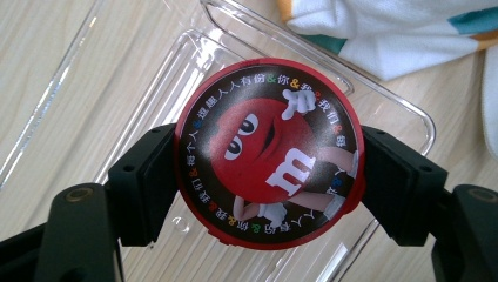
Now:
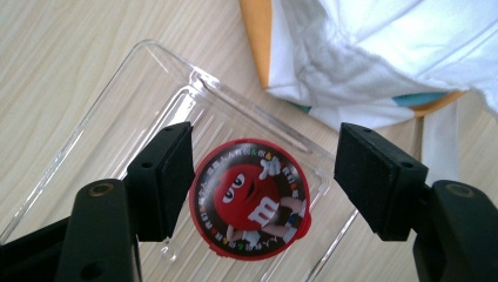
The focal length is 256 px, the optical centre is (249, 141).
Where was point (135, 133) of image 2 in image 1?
[135, 90]
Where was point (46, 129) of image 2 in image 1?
[36, 92]
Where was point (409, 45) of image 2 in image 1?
out of view
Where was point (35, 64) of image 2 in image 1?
[15, 16]
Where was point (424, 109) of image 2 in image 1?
[490, 39]
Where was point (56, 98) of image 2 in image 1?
[44, 55]
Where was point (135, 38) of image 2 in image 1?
out of view
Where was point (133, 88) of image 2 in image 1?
[129, 38]
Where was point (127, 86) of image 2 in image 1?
[122, 36]
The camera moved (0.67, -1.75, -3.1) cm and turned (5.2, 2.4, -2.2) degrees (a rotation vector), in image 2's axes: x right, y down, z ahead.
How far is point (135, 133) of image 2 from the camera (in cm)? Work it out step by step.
Match in image 1: (135, 90)
Lens distortion: small
With the camera's turn undone = (135, 90) rotated by (-5.2, -2.4, 2.2) degrees = (125, 108)
Parallax in y = 108 - 133 = -25 px
Pixels from centre = 108 - 141 = -33 px
Depth = (focal length · move down - pixels from centre · move ahead) / parallax = (256 · (-1.75) - (-33) · (-3.1)) / (-25) = (-448 - 102.3) / (-25) = -550.3 / (-25) = 22.0 cm
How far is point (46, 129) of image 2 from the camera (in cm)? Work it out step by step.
Match in image 1: (36, 92)
Lens distortion: small
With the camera's turn undone = (36, 92) rotated by (-5.2, -2.4, 2.2) degrees = (22, 106)
Parallax in x = 22 - 46 = -24 px
Pixels from centre = 22 - 249 = -227 px
Depth = (focal length · move right - pixels from centre · move ahead) / parallax = (256 · 0.67 - (-227) · (-3.1)) / (-24) = (171.52 - 703.7) / (-24) = -532.18 / (-24) = 22.2 cm
